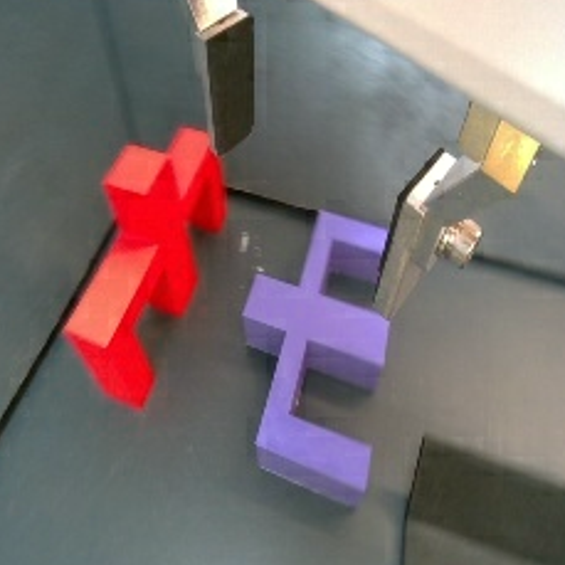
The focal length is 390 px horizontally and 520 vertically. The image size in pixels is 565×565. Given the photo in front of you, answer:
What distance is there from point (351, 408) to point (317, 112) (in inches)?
7.65

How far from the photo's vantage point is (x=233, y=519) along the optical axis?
24.0 centimetres

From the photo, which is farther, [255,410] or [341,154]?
[341,154]

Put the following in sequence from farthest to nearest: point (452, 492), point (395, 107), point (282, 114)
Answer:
point (282, 114), point (395, 107), point (452, 492)

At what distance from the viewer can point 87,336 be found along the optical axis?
0.735 ft

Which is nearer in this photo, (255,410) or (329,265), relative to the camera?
(255,410)

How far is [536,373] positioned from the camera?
0.931 feet

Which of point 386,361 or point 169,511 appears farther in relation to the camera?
point 386,361

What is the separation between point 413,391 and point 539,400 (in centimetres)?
8.9

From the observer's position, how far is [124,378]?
24.6cm

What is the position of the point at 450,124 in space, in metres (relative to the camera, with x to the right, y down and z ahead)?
(0.140, -0.099, 0.321)

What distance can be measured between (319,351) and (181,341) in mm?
108

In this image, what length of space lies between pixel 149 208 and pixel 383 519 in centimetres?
20.6

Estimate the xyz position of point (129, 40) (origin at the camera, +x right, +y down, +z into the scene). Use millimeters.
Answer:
(-149, -177, 372)

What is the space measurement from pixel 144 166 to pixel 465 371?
0.818ft

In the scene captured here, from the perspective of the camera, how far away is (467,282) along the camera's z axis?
323 mm

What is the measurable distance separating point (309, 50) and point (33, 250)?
0.849 feet

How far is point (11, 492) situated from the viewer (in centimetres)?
24.8

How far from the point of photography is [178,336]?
0.301 metres

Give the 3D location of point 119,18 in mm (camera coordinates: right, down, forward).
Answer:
(-159, -193, 372)

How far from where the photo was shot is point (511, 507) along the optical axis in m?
0.218

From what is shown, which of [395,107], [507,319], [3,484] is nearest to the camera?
[3,484]

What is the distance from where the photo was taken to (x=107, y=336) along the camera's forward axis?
224mm
